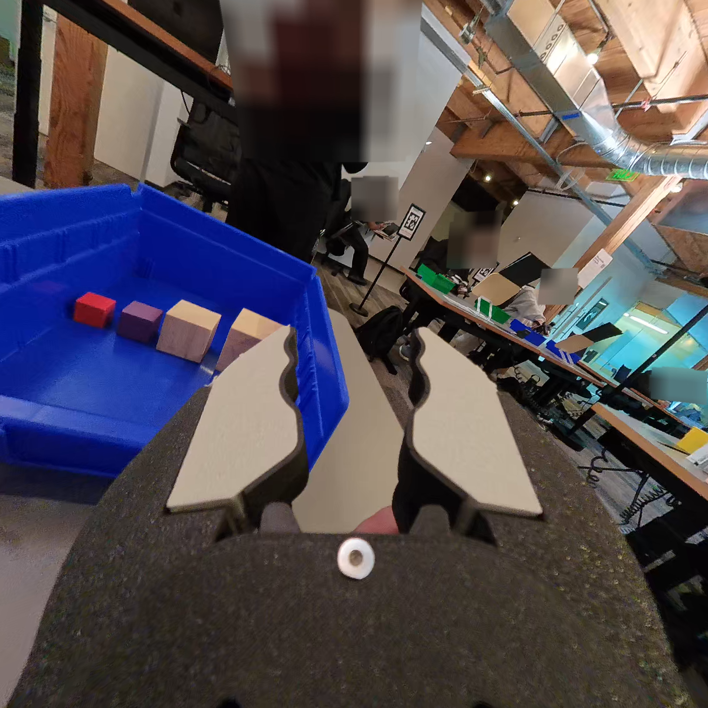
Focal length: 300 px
Which is nearer in depth, pixel x=554, y=368 or pixel x=523, y=511? Answer in a sentence.
=> The nearer one is pixel x=523, y=511.
What depth would a depth sensor at the camera report for pixel x=574, y=391 (meters)? Answer in a sentence.
=> I'd say 3.44 metres.
Quick one: depth of pixel x=420, y=486 (meters)? Answer in a sentence.
=> It's about 0.07 metres away.
the depth at pixel x=595, y=101 (meters)? Answer in a sentence.
=> It's roughly 2.80 metres from the lens.
What's the camera depth reading for pixel x=637, y=56 (meters)? Tell me briefly.
=> Roughly 2.52 metres from the viewpoint.
Please report the distance between the lens and pixel x=678, y=116. Use meters. Answer in a sentence.
=> The depth is 2.89 metres.
How far would I have to move to get from pixel x=554, y=368 to pixel x=678, y=116 in a straight line (meters)? Tell me briefly.
=> ~2.75 metres
